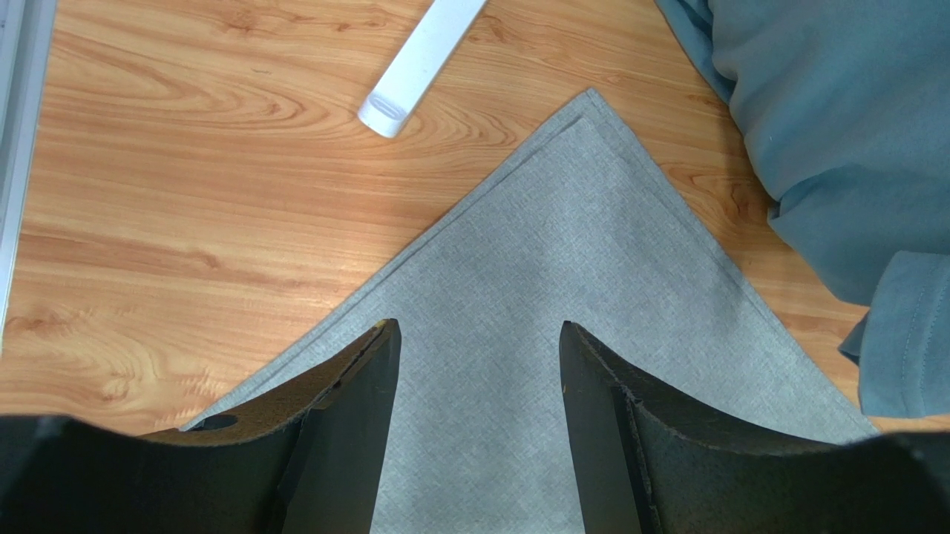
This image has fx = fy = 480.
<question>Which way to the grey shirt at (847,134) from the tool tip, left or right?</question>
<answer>Right.</answer>
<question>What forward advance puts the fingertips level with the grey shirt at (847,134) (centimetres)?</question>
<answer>15.8 cm.</answer>
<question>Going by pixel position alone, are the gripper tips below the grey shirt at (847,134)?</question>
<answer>Yes.</answer>
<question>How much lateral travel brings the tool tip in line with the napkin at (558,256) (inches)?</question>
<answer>2.3 in to the right.</answer>
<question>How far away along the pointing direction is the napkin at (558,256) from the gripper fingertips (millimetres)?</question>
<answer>169 mm.</answer>
